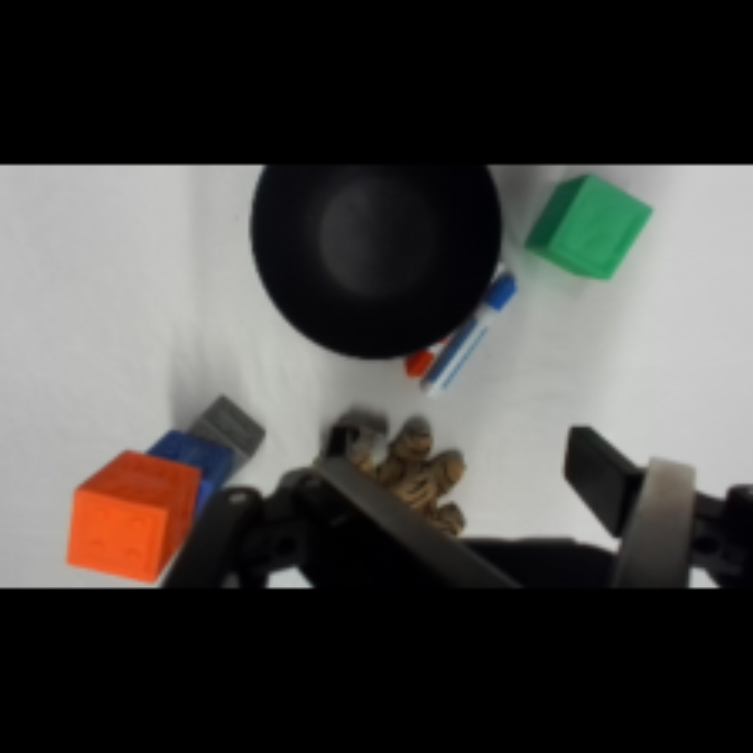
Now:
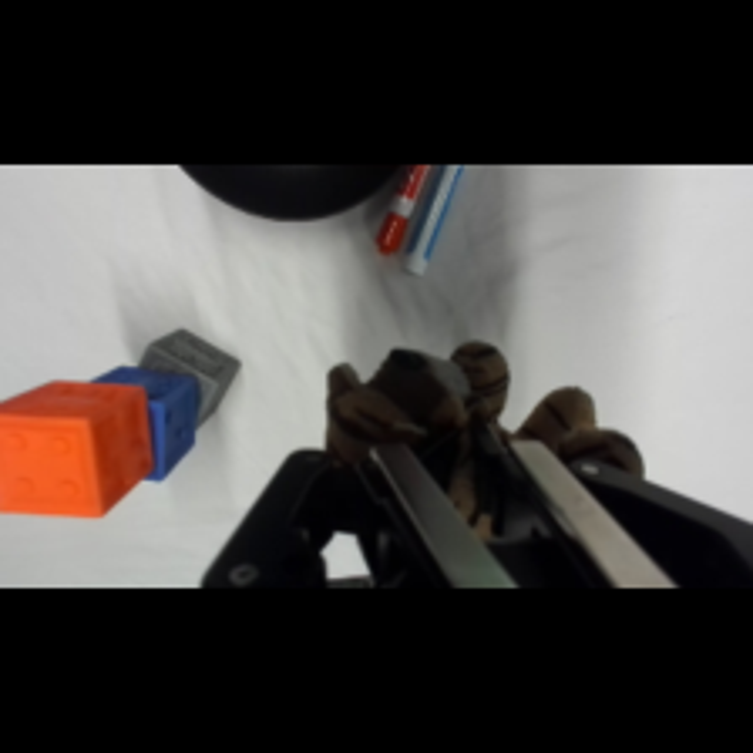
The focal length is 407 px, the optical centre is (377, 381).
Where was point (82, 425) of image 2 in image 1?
[160, 514]
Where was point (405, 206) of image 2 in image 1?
[435, 346]
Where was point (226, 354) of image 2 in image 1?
[256, 424]
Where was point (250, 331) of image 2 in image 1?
[281, 409]
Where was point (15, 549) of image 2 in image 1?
[12, 546]
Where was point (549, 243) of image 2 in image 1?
[541, 395]
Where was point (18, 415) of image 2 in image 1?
[108, 495]
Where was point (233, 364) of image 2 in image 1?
[259, 434]
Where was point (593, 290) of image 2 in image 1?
[567, 437]
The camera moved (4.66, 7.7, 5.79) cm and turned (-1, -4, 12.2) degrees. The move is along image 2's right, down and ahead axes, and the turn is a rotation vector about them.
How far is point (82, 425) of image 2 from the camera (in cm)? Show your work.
Same point in image 1: (160, 514)
Lens distortion: small
With the camera's turn undone = (160, 514) rotated by (1, 4, -12.2) degrees = (227, 540)
Parallax in x = 227 - 82 = 145 px
Pixels from centre = 227 - 377 = -150 px
Depth = (focal length · move right - pixels from centre · move ahead) / parallax = (407 · 4.66 - (-150) · 5.79) / 145 = (1896.62 - (-868.5)) / 145 = 2765.12 / 145 = 19.1 cm
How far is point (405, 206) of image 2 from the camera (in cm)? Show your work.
Same point in image 1: (435, 346)
Lens distortion: small
With the camera's turn undone = (435, 346) rotated by (1, 4, -12.2) degrees = (455, 324)
Parallax in y = 324 - 206 = 118 px
Pixels from centre = 324 - 381 = -57 px
Depth = (focal length · move down - pixels from centre · move ahead) / parallax = (407 · 7.7 - (-57) · 5.79) / 118 = (3133.9 - (-330.03)) / 118 = 3463.93 / 118 = 29.4 cm
